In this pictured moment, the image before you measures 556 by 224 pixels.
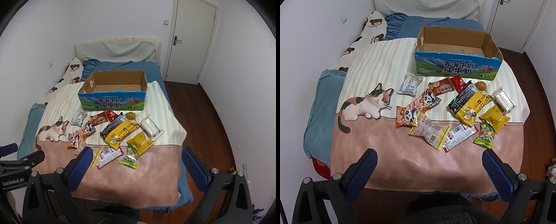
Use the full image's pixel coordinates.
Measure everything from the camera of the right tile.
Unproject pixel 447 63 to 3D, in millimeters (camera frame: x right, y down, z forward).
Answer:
(96, -162, 403)

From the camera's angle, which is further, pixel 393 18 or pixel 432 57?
pixel 393 18

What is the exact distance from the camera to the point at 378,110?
1.476 ft

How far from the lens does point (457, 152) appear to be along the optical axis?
0.368 metres

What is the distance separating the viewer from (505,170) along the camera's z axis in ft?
0.233

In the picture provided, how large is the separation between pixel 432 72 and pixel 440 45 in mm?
223

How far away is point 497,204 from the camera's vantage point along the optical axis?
2.468 feet

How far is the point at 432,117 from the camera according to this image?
1.374ft

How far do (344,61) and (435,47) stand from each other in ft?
2.837

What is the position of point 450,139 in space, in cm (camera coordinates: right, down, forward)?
(10.0, 8.5, 38.3)

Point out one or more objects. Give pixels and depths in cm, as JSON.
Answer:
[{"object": "snacks", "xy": [450, 110], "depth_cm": 40.4}, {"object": "empty cardboard box", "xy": [457, 65], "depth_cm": 40.1}, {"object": "blanket", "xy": [386, 158], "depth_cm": 38.7}]

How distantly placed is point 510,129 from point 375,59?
0.657 meters

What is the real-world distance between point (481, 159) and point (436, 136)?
0.162 meters

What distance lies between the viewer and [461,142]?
0.375 m

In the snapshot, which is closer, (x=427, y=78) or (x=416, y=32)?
(x=427, y=78)

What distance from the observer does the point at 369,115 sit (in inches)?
17.25

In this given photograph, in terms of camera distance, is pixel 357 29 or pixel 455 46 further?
pixel 357 29

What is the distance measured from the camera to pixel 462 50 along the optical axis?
0.538m
